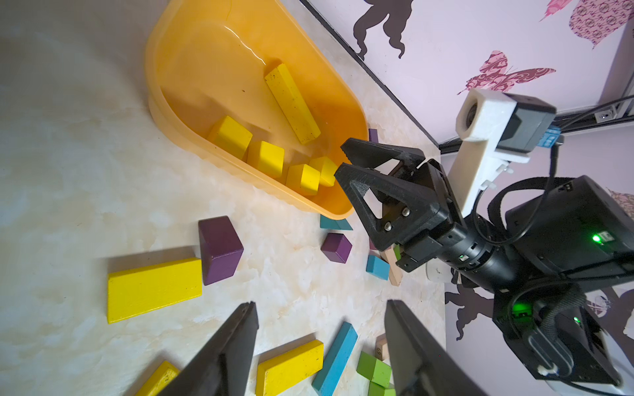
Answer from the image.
Prompt: If the picture were mirrored top-to-bottom, would the yellow cube @ 229,135 then sit nearer the top edge than the short yellow block @ 144,289?
Response: no

Prompt: The orange-yellow tub @ 219,43 lands on which side, right or left, if the image is flipped side-to-side?
Response: right

Prompt: If the items were numbered upward starting from the bottom of the picture, which of the short yellow block @ 144,289 or the yellow cube @ 229,135 gets the larger number?
Response: the yellow cube

